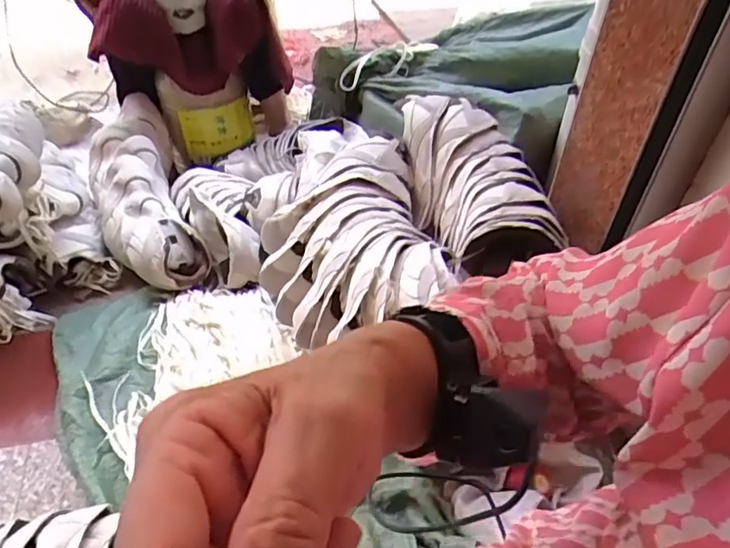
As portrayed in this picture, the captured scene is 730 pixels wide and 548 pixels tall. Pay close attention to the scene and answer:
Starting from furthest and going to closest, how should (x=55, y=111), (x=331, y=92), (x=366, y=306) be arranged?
(x=55, y=111), (x=331, y=92), (x=366, y=306)

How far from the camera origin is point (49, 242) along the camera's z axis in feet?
3.48

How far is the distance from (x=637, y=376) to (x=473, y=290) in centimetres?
9.8

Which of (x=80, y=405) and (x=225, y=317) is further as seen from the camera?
(x=225, y=317)

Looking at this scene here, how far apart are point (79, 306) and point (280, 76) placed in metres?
0.66

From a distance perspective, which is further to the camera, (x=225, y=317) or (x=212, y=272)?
(x=212, y=272)

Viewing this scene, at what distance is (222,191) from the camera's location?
1242 millimetres

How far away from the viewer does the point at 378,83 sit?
53.08 inches

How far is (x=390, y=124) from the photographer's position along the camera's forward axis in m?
1.21

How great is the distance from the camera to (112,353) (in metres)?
0.97

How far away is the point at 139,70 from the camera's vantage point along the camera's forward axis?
1271 mm

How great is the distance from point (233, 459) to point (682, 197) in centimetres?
67.4

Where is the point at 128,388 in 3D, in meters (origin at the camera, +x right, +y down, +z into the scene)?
(-0.385, 0.186, 0.934)

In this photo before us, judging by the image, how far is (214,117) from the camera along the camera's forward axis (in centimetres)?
137.5

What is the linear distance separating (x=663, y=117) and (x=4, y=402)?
117.1 centimetres

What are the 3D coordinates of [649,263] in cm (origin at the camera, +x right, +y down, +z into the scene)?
(13.7, -0.5, 27.1)

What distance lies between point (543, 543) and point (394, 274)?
398 millimetres

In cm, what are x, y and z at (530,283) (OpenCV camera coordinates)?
(10.4, 0.6, 35.4)

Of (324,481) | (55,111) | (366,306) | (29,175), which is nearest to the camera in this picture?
(324,481)

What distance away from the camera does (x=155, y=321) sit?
1037mm

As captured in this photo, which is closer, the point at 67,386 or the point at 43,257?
the point at 67,386

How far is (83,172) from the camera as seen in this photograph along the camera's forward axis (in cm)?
153.1

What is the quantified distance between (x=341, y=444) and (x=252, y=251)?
0.96 meters
